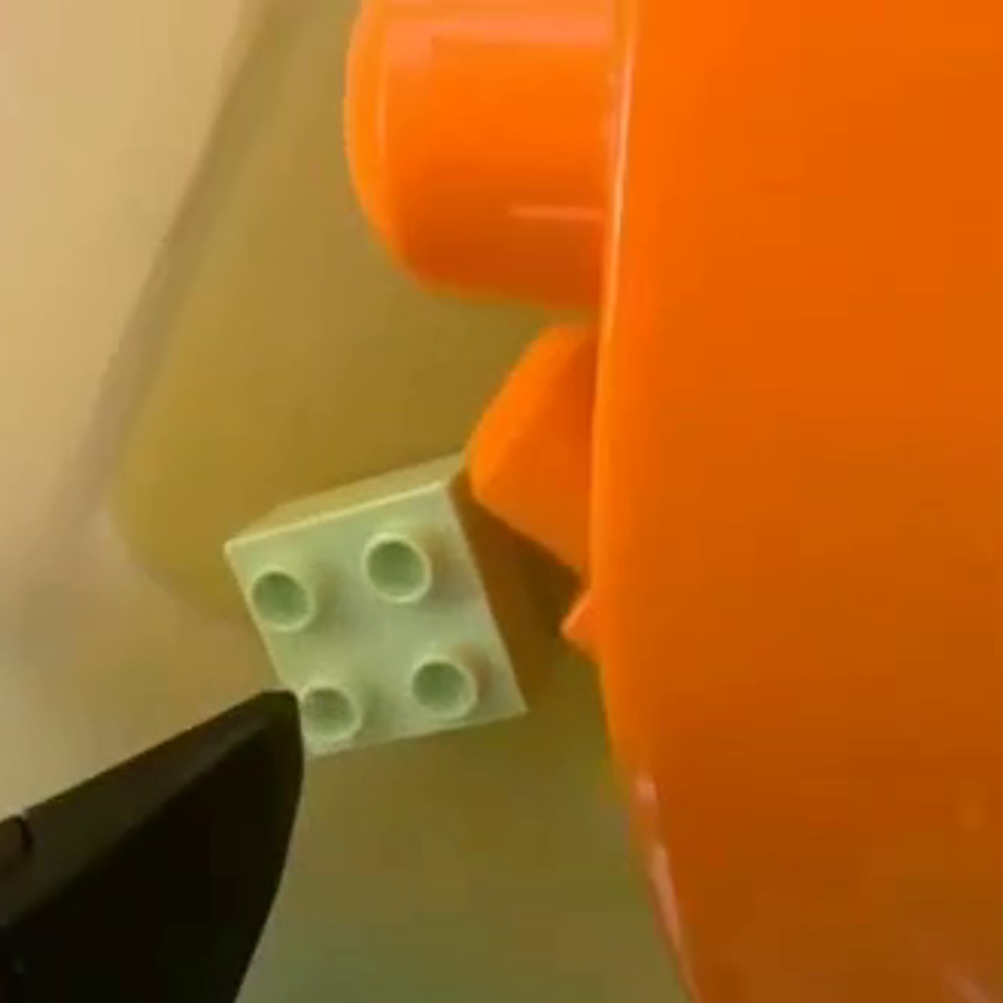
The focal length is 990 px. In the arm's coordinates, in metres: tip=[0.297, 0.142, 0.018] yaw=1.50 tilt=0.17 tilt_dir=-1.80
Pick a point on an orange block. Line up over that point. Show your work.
Orange block: at (892, 457)
Going straight down, the gripper lands at: (655, 727)
Error right in the picture ~ 0.017 m
Error up in the picture ~ 0.039 m
Picture right, in the arm's axes = (cos(yaw), sin(yaw)) = (cos(1.50), sin(1.50)) = (0.071, 0.997)
Picture up, in the arm's axes = (-sin(yaw), cos(yaw)) = (-0.997, 0.071)
Move = error right * picture right + error up * picture up = 0.017 * (0.071, 0.997) + 0.039 * (-0.997, 0.071) = (-0.038, 0.020) m
Goal = tip + move = (0.297, 0.142) + (-0.038, 0.020) = (0.259, 0.162) m
Distance to move = sqrt((-0.038)**2 + 0.020**2) = 0.043 m
Lined up before the move (within 0.02 m)? 0.043 >= 0.02, so no
